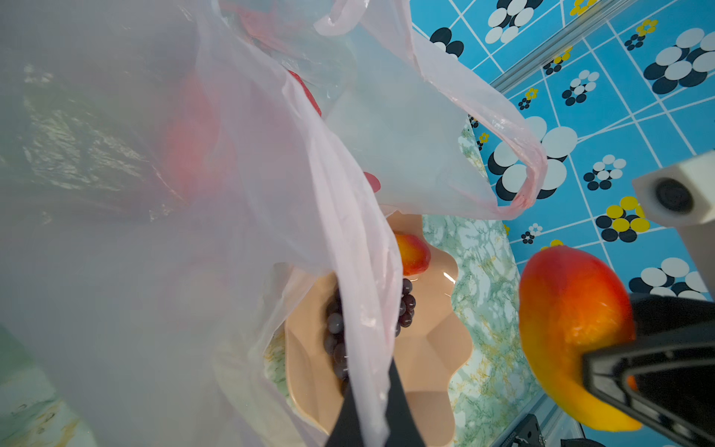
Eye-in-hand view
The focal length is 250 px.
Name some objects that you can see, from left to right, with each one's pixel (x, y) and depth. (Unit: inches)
dark grape bunch: [334, 345]; 9.7 in
beige fruit tray: [428, 352]; 12.5 in

